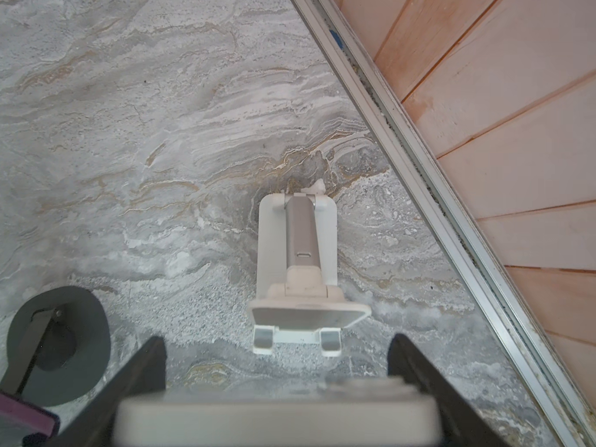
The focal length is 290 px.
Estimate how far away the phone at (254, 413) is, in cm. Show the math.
Actual size: about 6.6 cm
Edge pixels: (116, 413), (439, 413)
Size in the image = 439 - 116 = 323 px
Depth = focal length * actual size / size in the image = 290 * 6.6 / 323 = 5.9 cm
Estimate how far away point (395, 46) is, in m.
0.289
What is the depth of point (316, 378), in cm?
23.1
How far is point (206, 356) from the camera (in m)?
0.234
